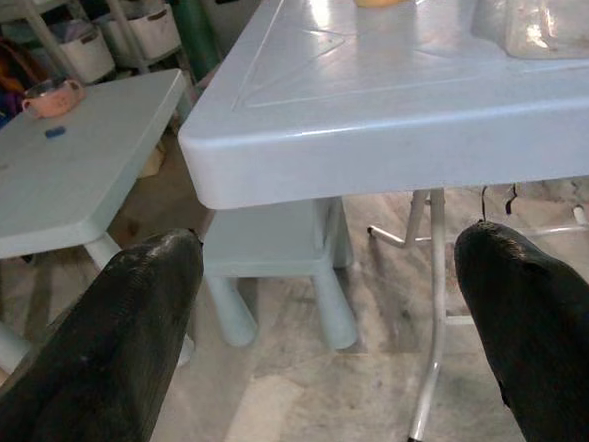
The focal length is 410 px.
Tell which is farther away: the spot at (267, 284) or the spot at (573, 84). Reply in plain English. That would be the spot at (267, 284).
How far does the spot at (573, 120) lie from the point of view of this shot? I need it in centimeters. Reply in plain English. Roughly 18.3cm from the viewpoint.
For this image, determine the depth of the spot at (262, 439). I need it in centimeters. Reply in plain English. Maybe 81.2cm.
Between the spot at (517, 53) and the spot at (187, 246), what's closest to the camera? Reply in plain English. That would be the spot at (187, 246).
